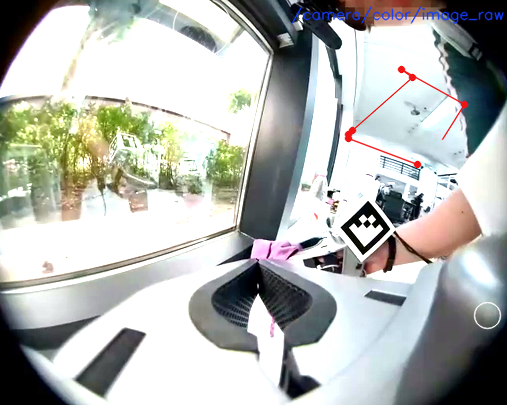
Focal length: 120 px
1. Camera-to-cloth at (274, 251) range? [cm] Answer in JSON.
{"estimate_cm": 21.8}
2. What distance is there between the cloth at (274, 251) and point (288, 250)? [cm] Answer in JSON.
{"estimate_cm": 2.8}
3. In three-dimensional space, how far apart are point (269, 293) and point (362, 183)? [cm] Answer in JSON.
{"estimate_cm": 163.0}
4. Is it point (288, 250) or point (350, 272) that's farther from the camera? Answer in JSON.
{"estimate": "point (288, 250)"}
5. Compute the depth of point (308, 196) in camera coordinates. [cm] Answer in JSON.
{"estimate_cm": 57.3}
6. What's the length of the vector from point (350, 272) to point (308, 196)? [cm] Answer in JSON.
{"estimate_cm": 47.6}
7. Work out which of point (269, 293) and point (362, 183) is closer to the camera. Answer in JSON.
{"estimate": "point (269, 293)"}
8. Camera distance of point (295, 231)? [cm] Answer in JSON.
{"estimate_cm": 54.4}
